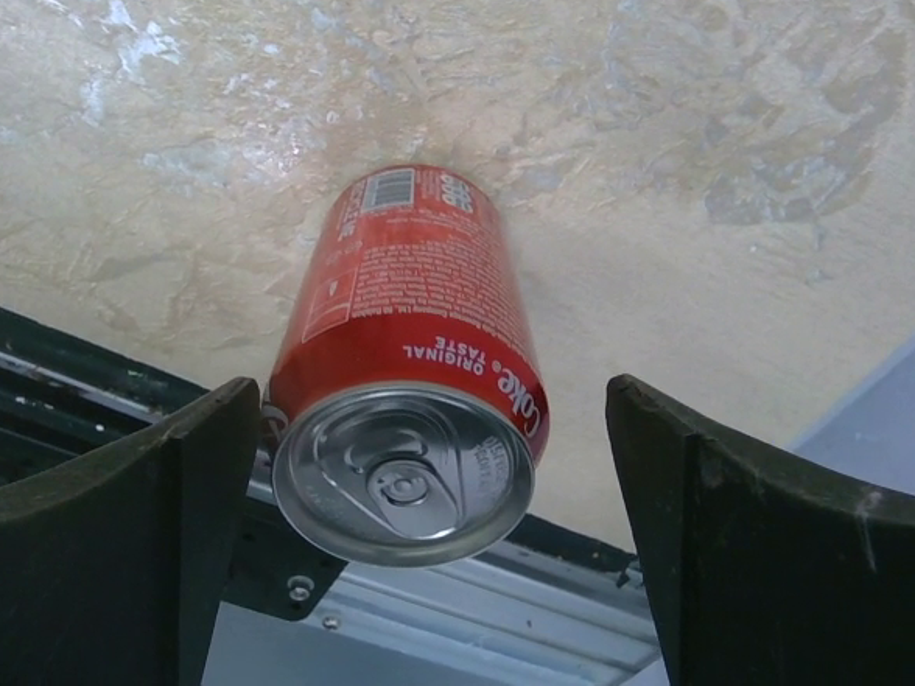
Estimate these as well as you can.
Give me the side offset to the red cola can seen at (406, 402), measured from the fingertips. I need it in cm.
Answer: left: 0.5 centimeters
